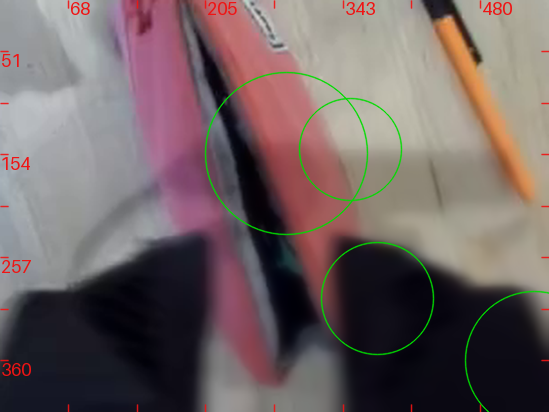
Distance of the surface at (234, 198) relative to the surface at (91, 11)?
155 mm
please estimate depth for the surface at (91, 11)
367 mm
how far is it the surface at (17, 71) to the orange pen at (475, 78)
255 mm
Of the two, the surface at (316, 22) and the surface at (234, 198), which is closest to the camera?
the surface at (234, 198)
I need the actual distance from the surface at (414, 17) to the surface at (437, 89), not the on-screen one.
42 mm
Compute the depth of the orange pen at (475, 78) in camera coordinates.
366 mm
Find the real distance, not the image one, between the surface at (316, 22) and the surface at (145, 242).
157 mm
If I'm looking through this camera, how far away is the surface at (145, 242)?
381 mm
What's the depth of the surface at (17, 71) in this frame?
370 mm
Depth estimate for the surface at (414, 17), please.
369 mm
